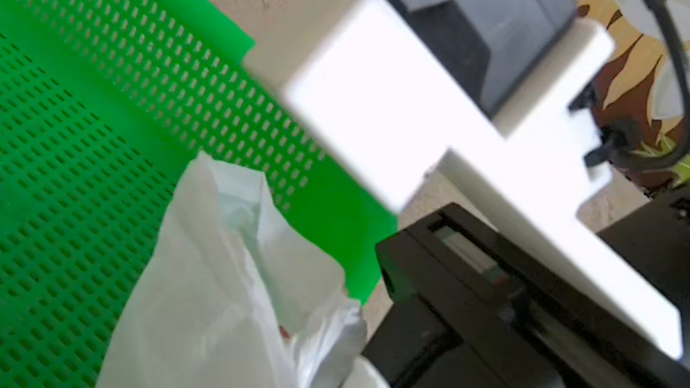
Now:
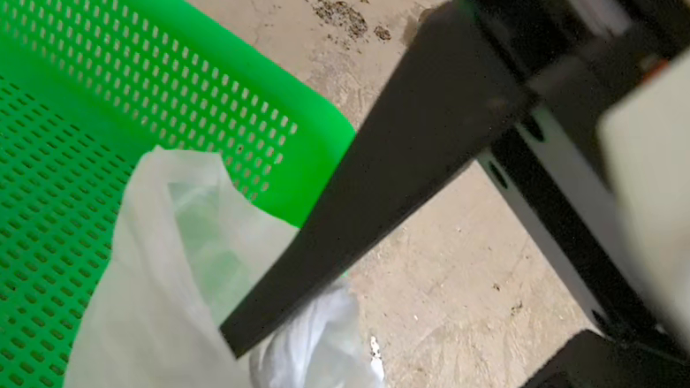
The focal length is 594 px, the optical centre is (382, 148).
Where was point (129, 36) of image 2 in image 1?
[172, 47]
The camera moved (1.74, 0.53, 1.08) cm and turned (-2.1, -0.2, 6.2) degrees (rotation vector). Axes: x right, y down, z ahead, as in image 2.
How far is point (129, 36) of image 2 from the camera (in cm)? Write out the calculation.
Match in image 1: (172, 47)
Lens distortion: small, but non-square pixels can throw off triangulation
Estimated depth ≈ 37.3 cm
